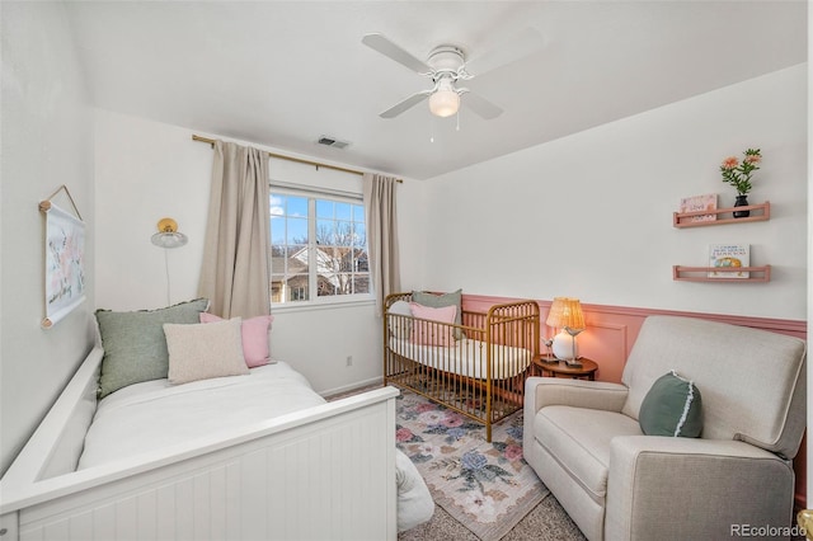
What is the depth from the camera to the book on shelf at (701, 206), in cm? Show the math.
Edges: (679, 208), (717, 208)
Actual size across the line of sight ≈ 24.3 cm
Apparent size = 717 - 679 = 38 px
Focal length ≈ 320 px
Distance from the camera = focal length × actual size / apparent size = 320 × 24.3 / 38 = 204.6 cm
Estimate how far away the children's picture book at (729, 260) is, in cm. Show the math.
Edges: (708, 261), (750, 261)
Actual size across the line of sight ≈ 25.2 cm
Apparent size = 750 - 708 = 42 px
Distance from the camera = focal length × actual size / apparent size = 320 × 25.2 / 42 = 192.0 cm
